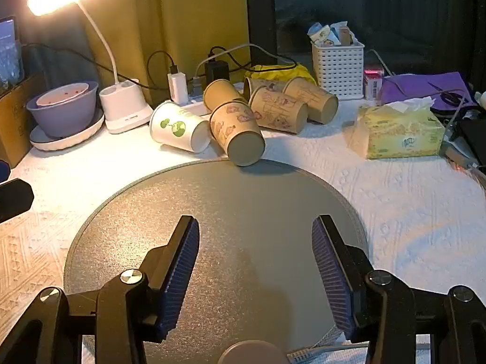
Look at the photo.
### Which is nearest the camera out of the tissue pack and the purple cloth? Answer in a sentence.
Between the tissue pack and the purple cloth, the one that comes first in depth is the tissue pack.

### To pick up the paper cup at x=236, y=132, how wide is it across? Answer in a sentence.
Width-wise, the paper cup at x=236, y=132 comes in at 5.7 centimeters.

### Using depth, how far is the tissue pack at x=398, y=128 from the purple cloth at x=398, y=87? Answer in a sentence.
The actual distance between the tissue pack at x=398, y=128 and the purple cloth at x=398, y=87 is close to 21.2 centimeters.

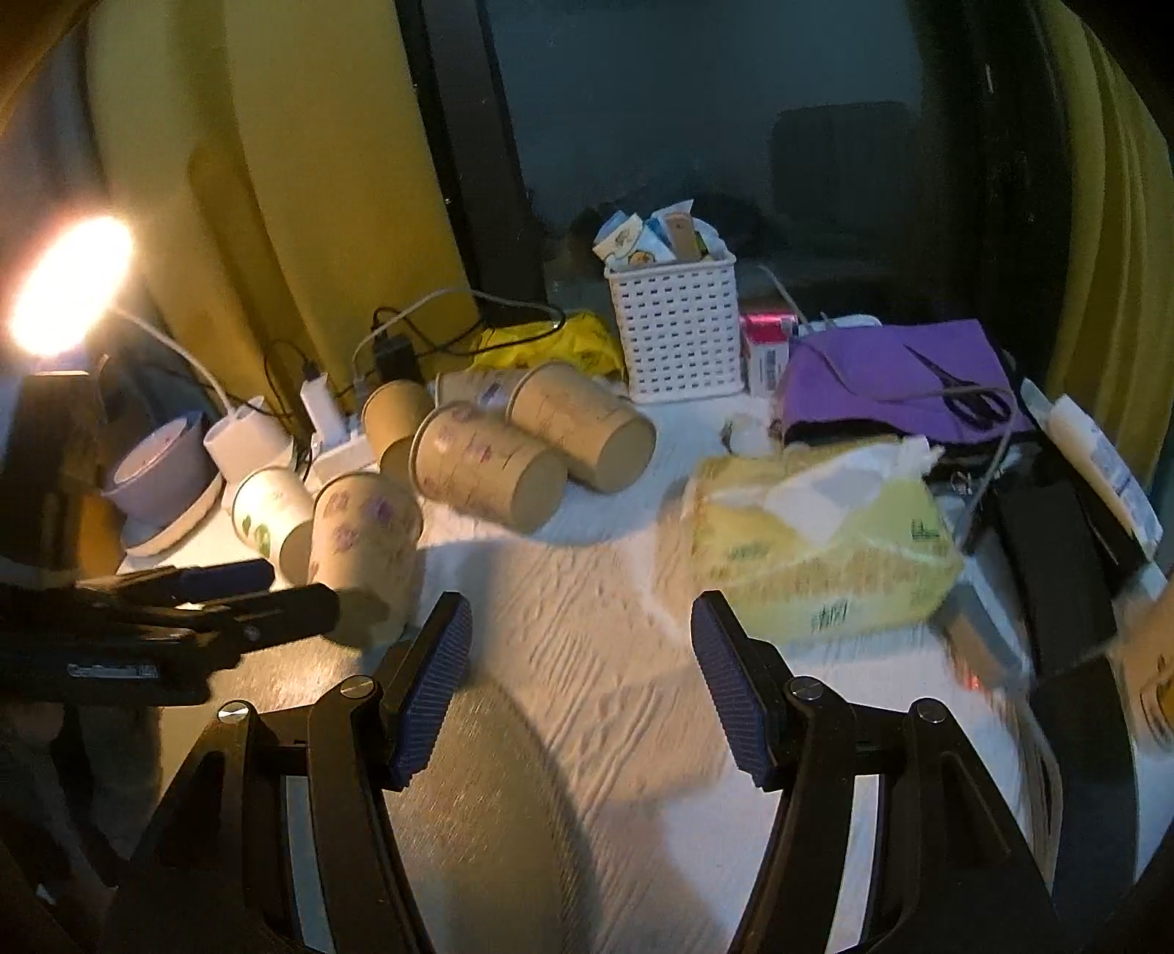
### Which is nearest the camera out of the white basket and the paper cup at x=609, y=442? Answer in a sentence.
Between the white basket and the paper cup at x=609, y=442, the one that comes first in depth is the paper cup.

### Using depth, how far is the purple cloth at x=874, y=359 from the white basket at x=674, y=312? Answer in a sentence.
The actual distance between the purple cloth at x=874, y=359 and the white basket at x=674, y=312 is close to 16.5 centimeters.

